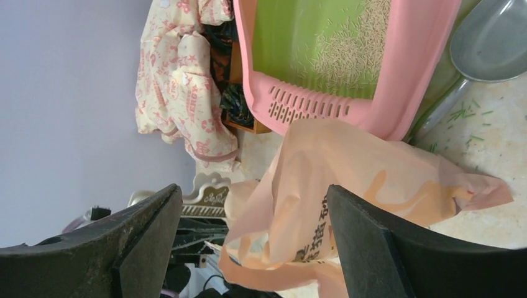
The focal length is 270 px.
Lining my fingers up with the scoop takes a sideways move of 24.3 centimeters right.
